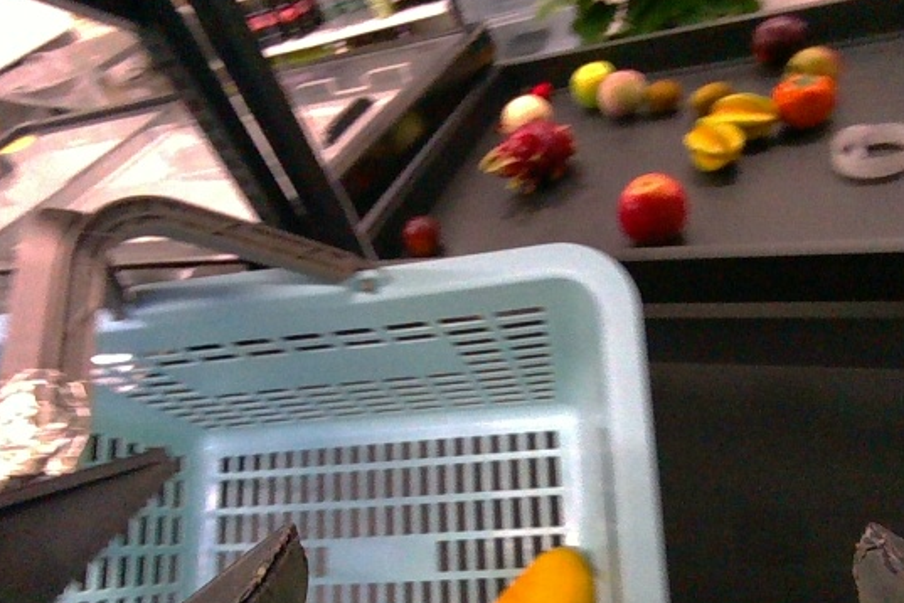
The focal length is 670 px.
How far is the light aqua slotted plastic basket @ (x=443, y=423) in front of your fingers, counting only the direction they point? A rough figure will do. about 35 cm
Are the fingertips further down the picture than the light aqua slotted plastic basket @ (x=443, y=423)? yes
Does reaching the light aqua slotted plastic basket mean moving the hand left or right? left
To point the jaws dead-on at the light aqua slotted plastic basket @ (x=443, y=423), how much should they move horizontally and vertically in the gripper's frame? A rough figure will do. left by 6 cm and down by 21 cm
